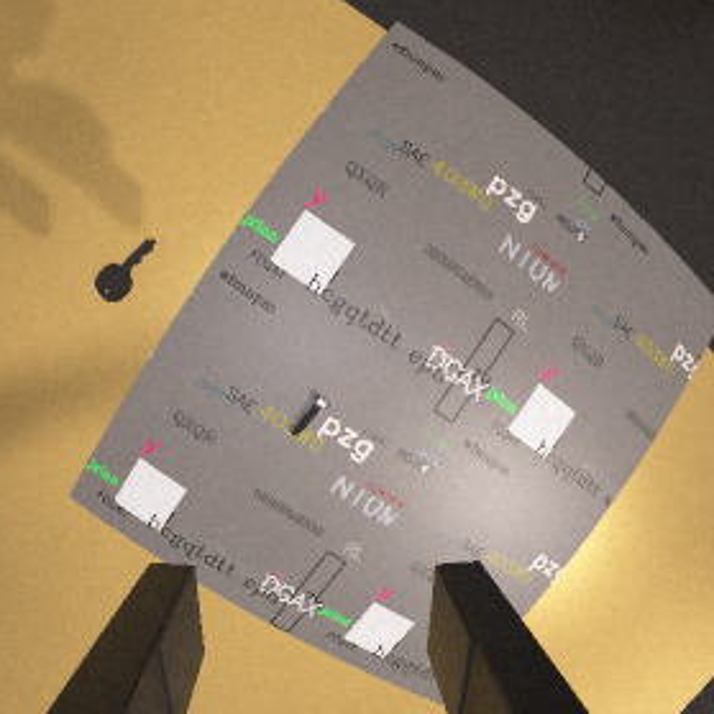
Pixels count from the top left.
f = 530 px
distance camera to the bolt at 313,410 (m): 0.330
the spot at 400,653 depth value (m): 0.363
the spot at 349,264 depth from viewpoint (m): 0.330
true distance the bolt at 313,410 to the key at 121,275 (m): 0.151
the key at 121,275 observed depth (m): 0.311
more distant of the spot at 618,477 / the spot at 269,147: spot at 618,477
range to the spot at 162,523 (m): 0.333
